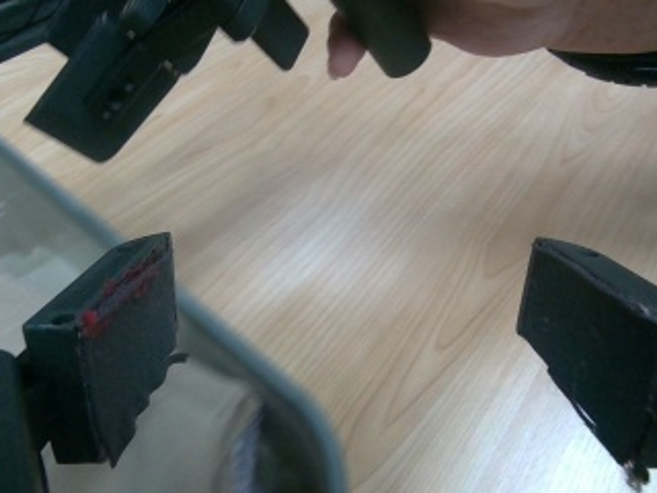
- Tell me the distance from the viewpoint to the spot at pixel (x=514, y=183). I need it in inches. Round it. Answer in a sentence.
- In camera coordinates, the spot at pixel (x=514, y=183) has a depth of 12 inches.
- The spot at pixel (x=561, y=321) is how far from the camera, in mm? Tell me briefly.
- The depth of the spot at pixel (x=561, y=321) is 90 millimetres.
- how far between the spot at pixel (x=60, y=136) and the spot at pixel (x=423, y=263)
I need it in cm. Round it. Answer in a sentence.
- A string stretched from the spot at pixel (x=60, y=136) to the spot at pixel (x=423, y=263) would measure 21 centimetres.
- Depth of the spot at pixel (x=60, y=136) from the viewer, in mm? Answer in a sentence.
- From where the picture was taken, the spot at pixel (x=60, y=136) is about 121 millimetres away.
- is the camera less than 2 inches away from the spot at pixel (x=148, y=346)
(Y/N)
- N
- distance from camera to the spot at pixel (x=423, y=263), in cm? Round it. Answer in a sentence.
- The camera is separated from the spot at pixel (x=423, y=263) by 28 centimetres.
